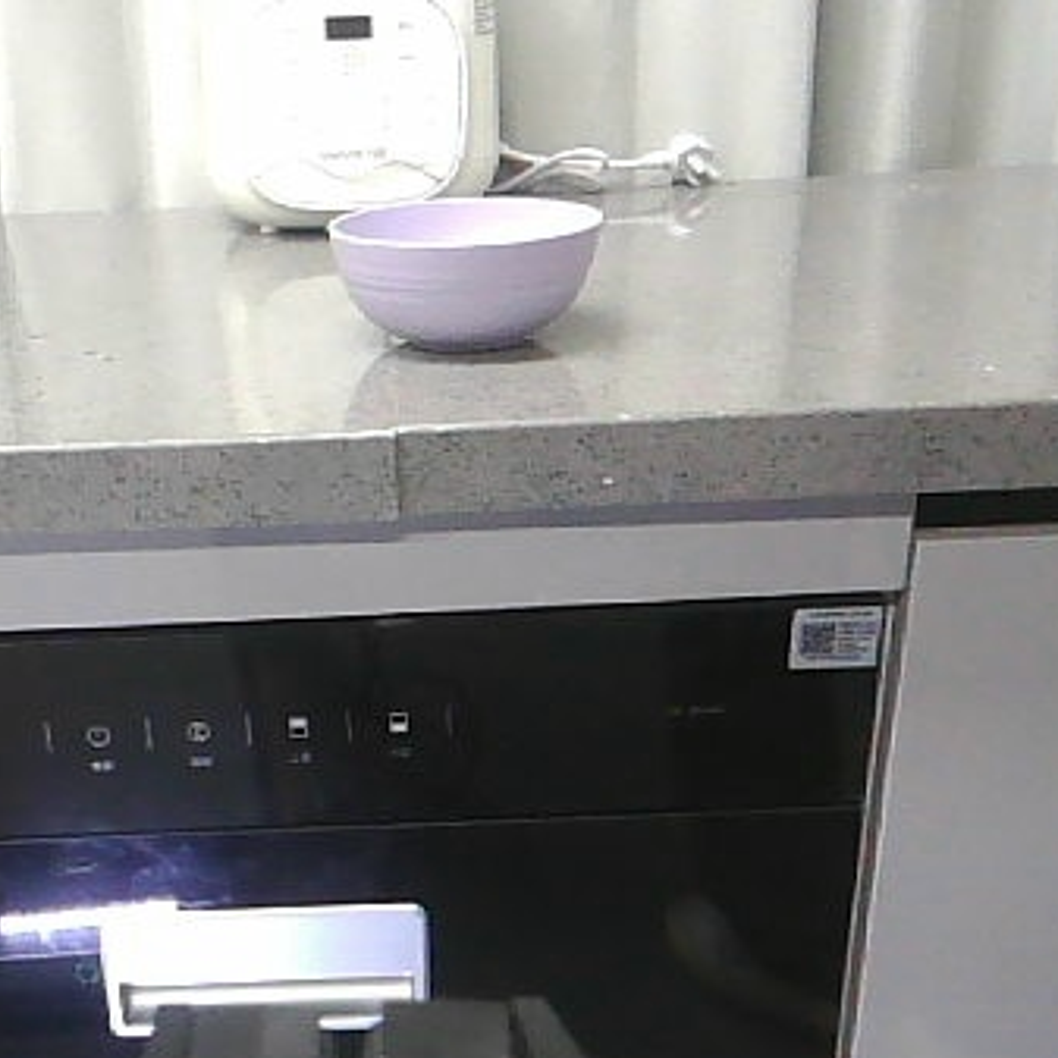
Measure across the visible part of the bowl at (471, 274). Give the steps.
Physical size ≈ 11.6 cm
Opposite edges: (340, 274), (585, 274)
Apparent size = 585 - 340 = 245 px
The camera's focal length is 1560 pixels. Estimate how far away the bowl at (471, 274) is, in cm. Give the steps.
Distance from the camera = focal length · physical size / apparent size = 1560 · 11.6 / 245 = 73.9 cm
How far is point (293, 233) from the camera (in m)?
1.10
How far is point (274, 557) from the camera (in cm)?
69.5
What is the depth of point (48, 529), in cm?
67.8
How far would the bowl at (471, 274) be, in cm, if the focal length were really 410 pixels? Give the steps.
Distance from the camera = focal length · physical size / apparent size = 410 · 11.6 / 245 = 19.4 cm
